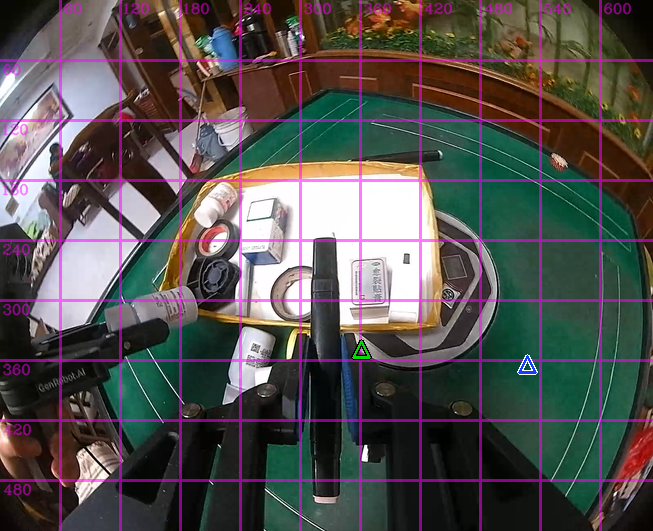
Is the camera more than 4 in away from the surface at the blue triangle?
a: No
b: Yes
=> b: Yes
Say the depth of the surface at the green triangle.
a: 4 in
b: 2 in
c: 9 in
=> c: 9 in
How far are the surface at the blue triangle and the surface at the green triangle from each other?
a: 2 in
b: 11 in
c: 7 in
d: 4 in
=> c: 7 in
